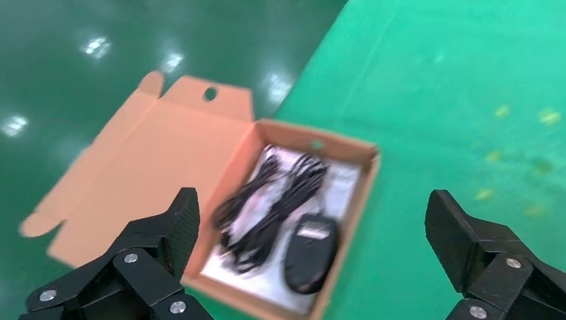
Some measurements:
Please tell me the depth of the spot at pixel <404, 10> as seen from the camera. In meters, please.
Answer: ~0.598 m.
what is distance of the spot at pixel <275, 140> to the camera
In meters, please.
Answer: ~0.487 m.
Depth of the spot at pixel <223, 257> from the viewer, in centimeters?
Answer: ~42.0 cm.
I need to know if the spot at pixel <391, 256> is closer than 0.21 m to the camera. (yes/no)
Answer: No.
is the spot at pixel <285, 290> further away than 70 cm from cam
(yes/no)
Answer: No.
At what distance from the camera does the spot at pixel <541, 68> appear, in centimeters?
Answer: ~47.4 cm.
